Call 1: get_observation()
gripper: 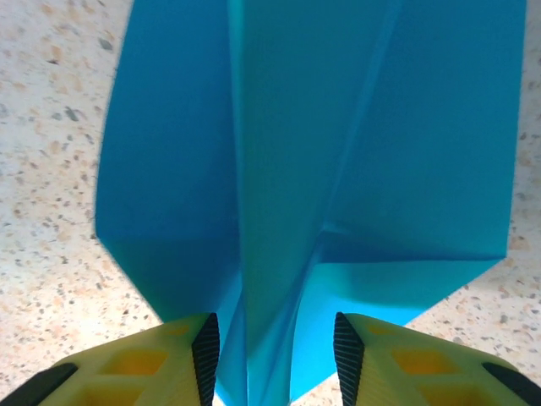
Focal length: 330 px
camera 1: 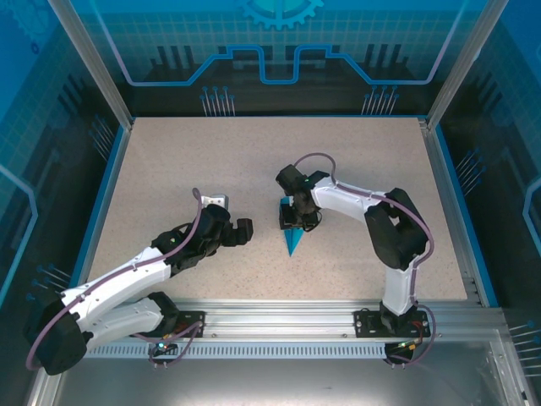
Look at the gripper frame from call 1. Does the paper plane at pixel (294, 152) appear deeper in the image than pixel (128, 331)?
No.

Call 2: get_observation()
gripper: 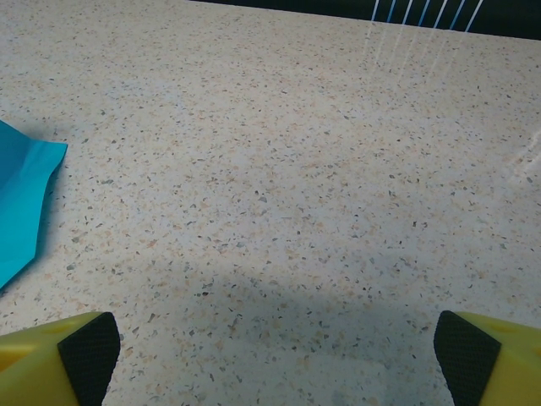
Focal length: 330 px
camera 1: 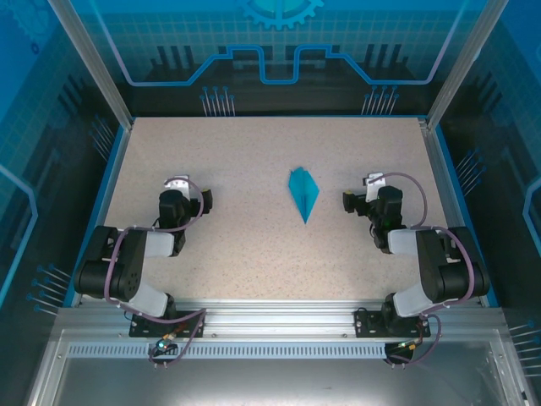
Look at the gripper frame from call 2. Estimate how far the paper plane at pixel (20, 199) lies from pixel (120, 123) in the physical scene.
Approximately 0.086 m.

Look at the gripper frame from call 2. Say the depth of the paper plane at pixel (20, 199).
Approximately 0.197 m.

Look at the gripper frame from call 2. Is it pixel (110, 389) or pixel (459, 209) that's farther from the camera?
Pixel (459, 209).

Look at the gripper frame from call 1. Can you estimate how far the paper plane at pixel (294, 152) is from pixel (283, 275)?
Approximately 0.039 m.

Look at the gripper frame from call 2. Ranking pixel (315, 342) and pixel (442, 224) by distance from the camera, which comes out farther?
Pixel (442, 224).

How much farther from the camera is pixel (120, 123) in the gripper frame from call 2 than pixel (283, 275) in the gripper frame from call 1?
0.143 m.

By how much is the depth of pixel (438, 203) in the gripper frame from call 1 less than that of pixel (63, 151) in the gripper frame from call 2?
0.130 m.

